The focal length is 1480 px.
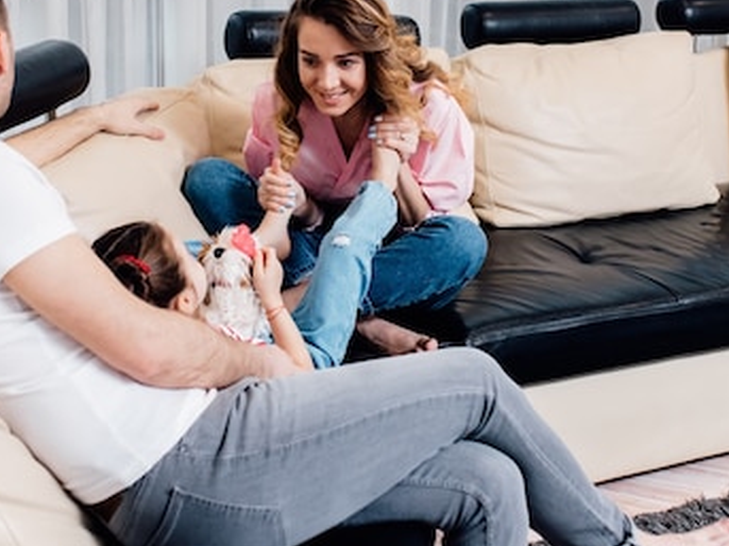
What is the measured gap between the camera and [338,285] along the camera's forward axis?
92.9 inches

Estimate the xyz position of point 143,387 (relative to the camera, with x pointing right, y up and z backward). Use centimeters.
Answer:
(-25, -13, -165)

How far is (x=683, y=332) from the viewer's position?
2755mm

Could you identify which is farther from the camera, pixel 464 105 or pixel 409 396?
pixel 464 105

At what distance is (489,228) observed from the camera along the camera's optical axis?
3109 millimetres

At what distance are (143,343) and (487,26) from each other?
1826 millimetres

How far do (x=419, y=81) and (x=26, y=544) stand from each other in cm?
147

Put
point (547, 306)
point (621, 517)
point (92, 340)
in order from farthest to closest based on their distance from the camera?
point (547, 306) → point (621, 517) → point (92, 340)

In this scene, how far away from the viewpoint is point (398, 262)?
8.60ft

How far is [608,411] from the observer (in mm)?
2747

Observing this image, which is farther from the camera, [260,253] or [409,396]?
[260,253]

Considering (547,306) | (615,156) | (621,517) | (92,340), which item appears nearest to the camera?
(92,340)

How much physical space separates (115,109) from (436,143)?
0.60 m

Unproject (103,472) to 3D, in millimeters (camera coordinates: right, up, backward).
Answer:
(-288, -220, -1625)

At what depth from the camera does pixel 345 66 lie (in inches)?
102

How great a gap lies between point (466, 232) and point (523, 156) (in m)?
0.49

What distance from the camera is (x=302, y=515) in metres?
1.70

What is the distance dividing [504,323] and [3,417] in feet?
3.77

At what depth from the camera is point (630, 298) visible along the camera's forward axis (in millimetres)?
2703

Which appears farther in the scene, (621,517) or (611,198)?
(611,198)

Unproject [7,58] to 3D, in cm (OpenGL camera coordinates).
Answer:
(-42, 25, -170)

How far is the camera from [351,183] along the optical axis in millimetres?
2733

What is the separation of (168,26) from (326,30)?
3.74ft
